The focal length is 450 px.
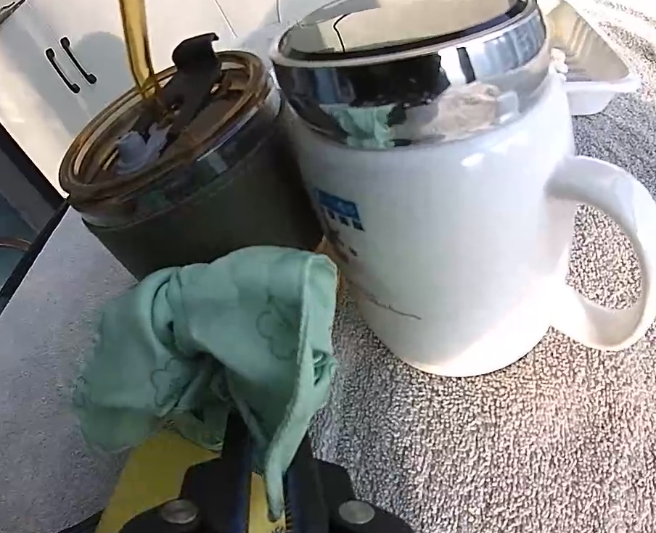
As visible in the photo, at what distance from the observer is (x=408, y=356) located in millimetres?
161

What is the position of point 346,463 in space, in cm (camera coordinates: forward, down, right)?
(14.9, 7.1, 0.8)

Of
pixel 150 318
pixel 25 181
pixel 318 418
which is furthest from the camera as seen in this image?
pixel 25 181

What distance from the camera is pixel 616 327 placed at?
0.374ft

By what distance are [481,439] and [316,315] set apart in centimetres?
8.9

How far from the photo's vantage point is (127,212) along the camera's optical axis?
12.8cm

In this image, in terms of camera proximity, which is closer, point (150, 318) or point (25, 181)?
point (150, 318)

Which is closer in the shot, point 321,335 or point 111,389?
point 321,335

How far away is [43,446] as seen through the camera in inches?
7.78

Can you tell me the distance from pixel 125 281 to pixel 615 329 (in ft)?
0.897

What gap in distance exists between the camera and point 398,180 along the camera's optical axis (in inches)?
4.04

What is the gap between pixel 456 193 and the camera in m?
0.101

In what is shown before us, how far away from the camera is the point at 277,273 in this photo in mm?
92

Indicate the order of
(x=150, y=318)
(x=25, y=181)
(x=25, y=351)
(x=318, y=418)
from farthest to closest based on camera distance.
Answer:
(x=25, y=181)
(x=25, y=351)
(x=318, y=418)
(x=150, y=318)

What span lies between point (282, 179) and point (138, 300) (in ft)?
0.200

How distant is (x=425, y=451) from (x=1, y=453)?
0.250 metres

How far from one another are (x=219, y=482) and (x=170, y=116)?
0.126 metres

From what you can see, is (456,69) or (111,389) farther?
(111,389)

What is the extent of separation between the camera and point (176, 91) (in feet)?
0.513

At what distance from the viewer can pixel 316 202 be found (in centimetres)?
12.8

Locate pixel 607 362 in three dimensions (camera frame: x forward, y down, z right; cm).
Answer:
(14.0, 3.2, 10.6)

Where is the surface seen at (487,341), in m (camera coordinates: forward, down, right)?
(0.139, 0.023, 0.053)
